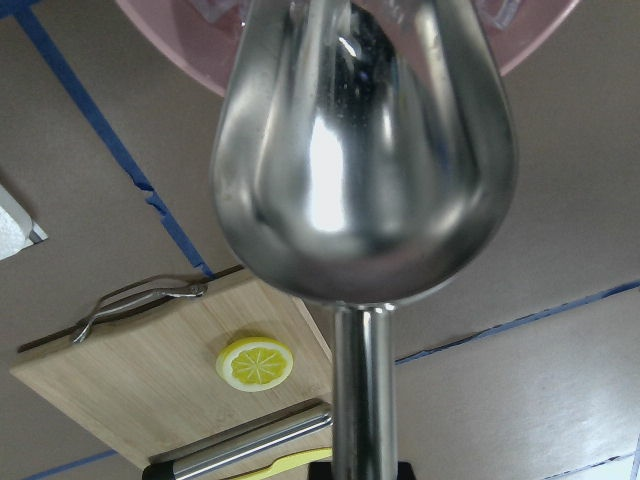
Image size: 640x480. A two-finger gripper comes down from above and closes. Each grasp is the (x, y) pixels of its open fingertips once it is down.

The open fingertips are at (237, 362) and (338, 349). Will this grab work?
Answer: No

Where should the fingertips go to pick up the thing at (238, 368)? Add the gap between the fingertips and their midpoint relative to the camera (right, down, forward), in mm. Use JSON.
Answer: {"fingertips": [[203, 359], [304, 350]], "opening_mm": 86, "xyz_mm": [-57, 100, 398]}

